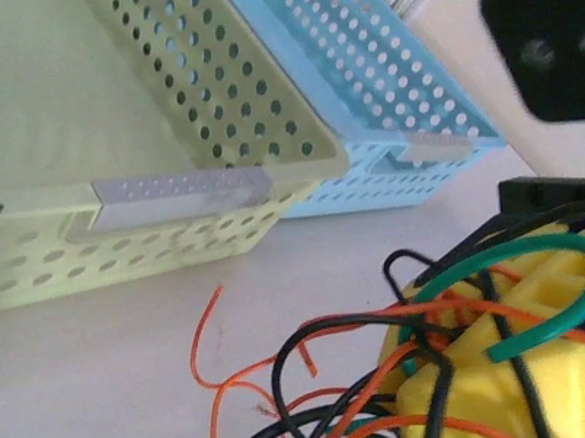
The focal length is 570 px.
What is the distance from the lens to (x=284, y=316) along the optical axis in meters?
0.31

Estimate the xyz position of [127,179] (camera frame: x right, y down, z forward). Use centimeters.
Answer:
(-5.5, -1.3, 18.7)

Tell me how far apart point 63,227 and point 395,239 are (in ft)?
0.95

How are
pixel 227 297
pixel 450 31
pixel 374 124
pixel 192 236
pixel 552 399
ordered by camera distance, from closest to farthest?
pixel 552 399 → pixel 192 236 → pixel 227 297 → pixel 374 124 → pixel 450 31

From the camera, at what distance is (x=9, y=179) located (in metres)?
0.26

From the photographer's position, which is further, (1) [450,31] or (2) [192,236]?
(1) [450,31]

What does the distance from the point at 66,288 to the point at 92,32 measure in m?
0.21

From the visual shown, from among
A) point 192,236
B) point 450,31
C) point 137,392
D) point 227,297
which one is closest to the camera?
point 137,392

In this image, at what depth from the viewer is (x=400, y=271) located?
0.40 m

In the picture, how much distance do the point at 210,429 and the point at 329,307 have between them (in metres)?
0.12

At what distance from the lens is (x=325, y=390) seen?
270mm

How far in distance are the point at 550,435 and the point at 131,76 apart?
0.33m

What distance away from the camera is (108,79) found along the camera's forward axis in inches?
13.93

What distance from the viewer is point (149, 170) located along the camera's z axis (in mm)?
320

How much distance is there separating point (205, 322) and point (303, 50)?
350 millimetres

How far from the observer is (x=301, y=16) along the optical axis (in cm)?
55.3

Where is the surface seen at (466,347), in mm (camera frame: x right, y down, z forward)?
(36, 26, 119)

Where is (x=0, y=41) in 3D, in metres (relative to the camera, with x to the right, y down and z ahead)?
(-0.167, -0.102, 0.321)

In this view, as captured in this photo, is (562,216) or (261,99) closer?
(562,216)

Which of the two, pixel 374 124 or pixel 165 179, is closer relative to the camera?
pixel 165 179

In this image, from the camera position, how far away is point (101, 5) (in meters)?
0.39

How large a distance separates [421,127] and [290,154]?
211 millimetres

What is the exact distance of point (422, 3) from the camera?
2.693 feet
